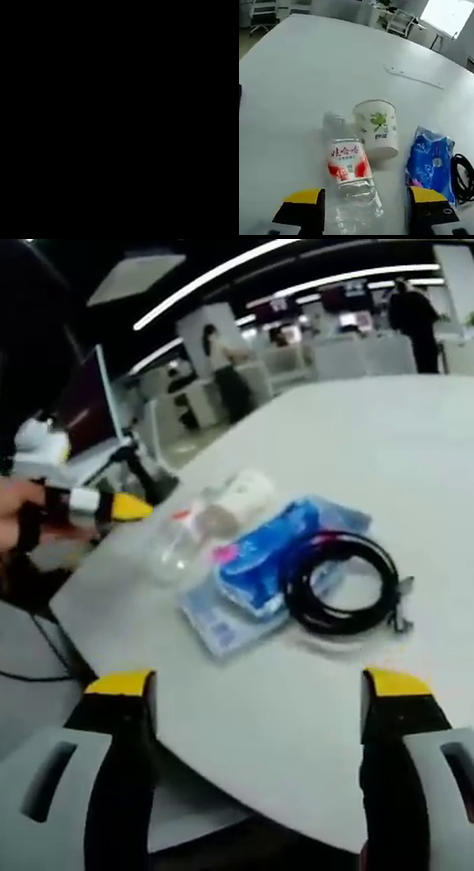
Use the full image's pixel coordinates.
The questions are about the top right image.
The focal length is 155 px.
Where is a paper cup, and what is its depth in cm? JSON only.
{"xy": [376, 127], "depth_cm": 21.3}
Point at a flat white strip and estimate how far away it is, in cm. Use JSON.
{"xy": [414, 77], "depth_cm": 51.8}
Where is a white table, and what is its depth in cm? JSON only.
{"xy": [303, 72], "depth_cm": 32.8}
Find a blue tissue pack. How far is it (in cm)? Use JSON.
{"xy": [429, 162], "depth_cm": 24.4}
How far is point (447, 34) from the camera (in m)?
2.793
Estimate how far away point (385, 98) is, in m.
0.365
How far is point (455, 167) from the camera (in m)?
0.251
